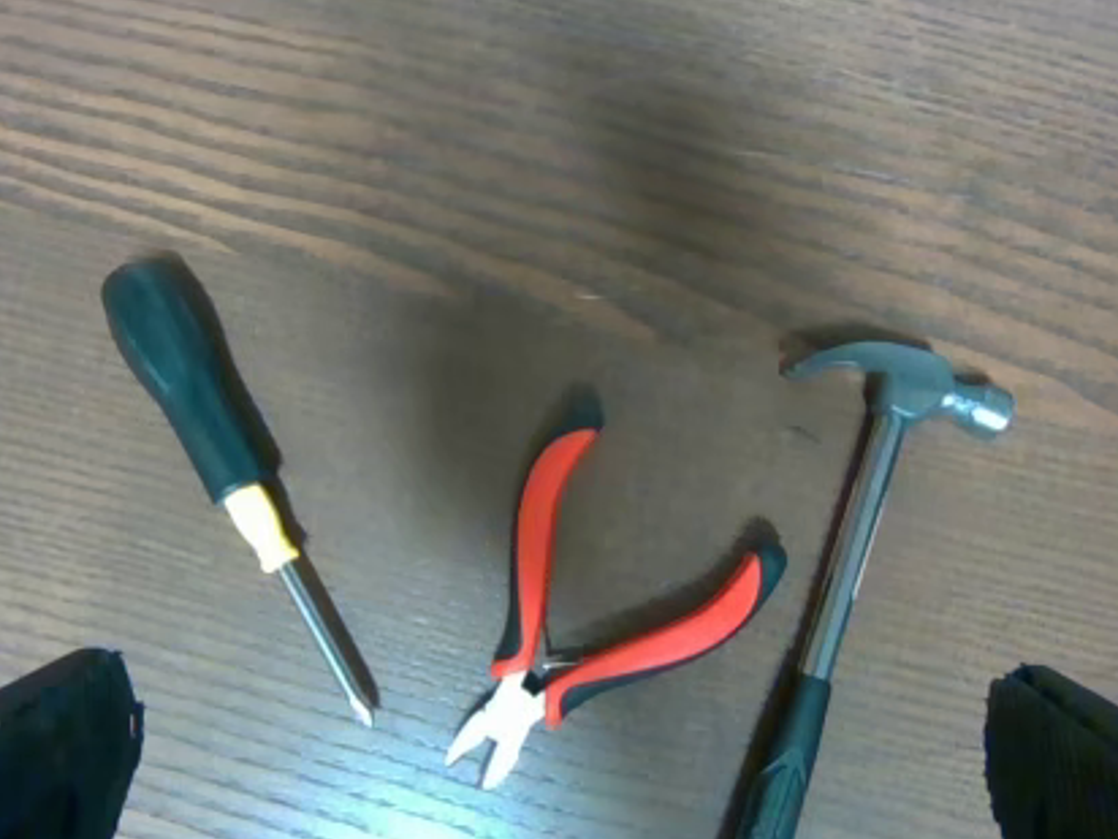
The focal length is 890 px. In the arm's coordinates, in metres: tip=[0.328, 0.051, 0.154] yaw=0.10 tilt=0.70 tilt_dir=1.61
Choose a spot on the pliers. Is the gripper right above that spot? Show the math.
Pliers: pixel (541, 688)
Where the gripper would land: (533, 648)
Offset right in the picture ≈ 0.002 m
Offset up in the picture ≈ -0.011 m
Picture right, in the arm's axes = (cos(yaw), sin(yaw)) = (cos(0.10), sin(0.10)) = (0.995, 0.100)
Picture up, in the arm's axes = (-sin(yaw), cos(yaw)) = (-0.100, 0.995)
Move = offset right × picture right + offset up × picture up = 0.002 × (0.995, 0.100) + (-0.011) × (-0.100, 0.995) = (0.003, -0.011) m
Goal = tip + move = (0.328, 0.051) + (0.003, -0.011) = (0.331, 0.040) m
Distance to move = √(0.003² + (-0.011)²) = 0.011 m
Lined up (within 0.02 m)? 0.011 < 0.02, so yes
